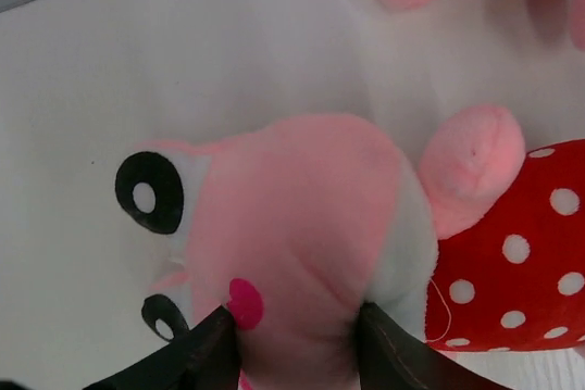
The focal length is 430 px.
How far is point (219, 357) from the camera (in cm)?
10.4
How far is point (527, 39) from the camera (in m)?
0.17
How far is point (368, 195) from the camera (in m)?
0.12
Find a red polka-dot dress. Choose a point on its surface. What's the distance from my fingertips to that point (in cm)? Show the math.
Where the fingertips would meet: at (298, 310), depth ≈ 14.9 cm
Red polka-dot dress: at (537, 277), depth ≈ 13.1 cm
Ahead = object depth − fingertip depth = 13.1 − 14.9 = -1.8 cm
Right of the fingertips ≈ 7.4 cm
Down from the fingertips ≈ -1.2 cm
Total distance = √(ahead² + right² + down²) = √((-1.8)² + 7.4² + (-1.2)²) = 7.7 cm
